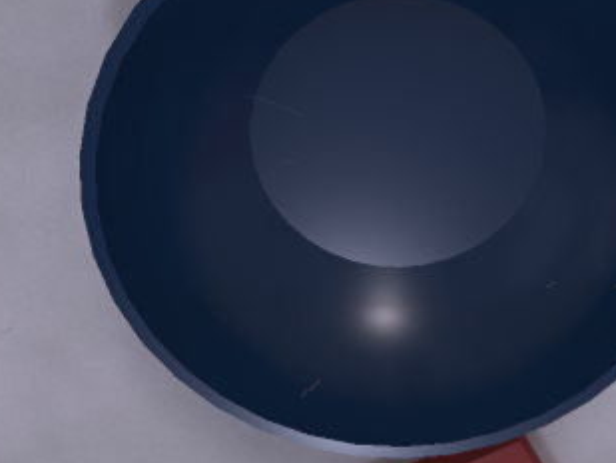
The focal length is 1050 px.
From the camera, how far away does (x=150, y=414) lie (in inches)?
10.77

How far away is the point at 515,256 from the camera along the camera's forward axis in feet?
0.778

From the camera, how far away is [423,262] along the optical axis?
24.4cm

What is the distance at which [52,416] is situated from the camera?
10.85 inches

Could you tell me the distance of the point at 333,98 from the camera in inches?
8.89

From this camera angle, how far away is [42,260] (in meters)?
0.254

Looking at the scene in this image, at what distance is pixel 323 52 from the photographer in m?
0.221
